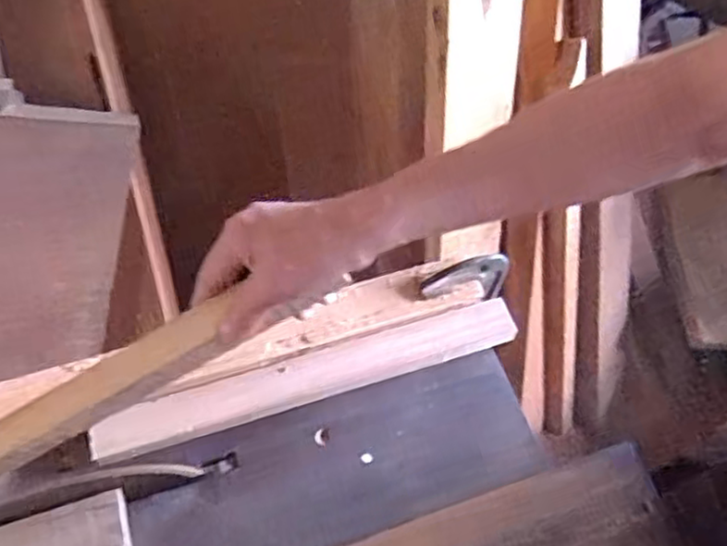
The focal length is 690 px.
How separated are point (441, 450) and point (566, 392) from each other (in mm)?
684

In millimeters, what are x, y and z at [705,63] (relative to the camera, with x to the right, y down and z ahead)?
(202, -124, 410)

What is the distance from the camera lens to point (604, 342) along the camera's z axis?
128.0cm

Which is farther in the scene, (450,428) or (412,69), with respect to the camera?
(412,69)

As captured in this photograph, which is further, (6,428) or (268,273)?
(6,428)

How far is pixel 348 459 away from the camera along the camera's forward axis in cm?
63.7

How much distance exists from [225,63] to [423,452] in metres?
0.542

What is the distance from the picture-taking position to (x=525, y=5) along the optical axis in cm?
78.0

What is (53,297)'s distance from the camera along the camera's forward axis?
90.3 centimetres

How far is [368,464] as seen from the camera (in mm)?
634

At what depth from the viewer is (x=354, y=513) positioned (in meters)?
0.613

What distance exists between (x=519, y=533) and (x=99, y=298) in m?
0.630

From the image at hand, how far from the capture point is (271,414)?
64.8cm

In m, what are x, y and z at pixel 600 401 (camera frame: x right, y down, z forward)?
(0.463, 0.250, 1.352)

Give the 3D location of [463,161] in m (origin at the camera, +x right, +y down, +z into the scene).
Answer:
(0.065, -0.072, 0.449)

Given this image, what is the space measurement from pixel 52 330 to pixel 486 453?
0.616 metres

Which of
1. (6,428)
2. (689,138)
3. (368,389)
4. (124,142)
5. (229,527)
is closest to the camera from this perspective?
(689,138)

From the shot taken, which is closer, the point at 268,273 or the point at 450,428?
the point at 268,273

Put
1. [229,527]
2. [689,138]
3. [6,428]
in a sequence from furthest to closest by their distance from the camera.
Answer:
[229,527] → [6,428] → [689,138]

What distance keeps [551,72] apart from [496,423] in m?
0.446

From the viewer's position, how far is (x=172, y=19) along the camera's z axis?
822 millimetres

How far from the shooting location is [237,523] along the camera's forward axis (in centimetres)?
60.1

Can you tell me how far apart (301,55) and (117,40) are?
225 mm
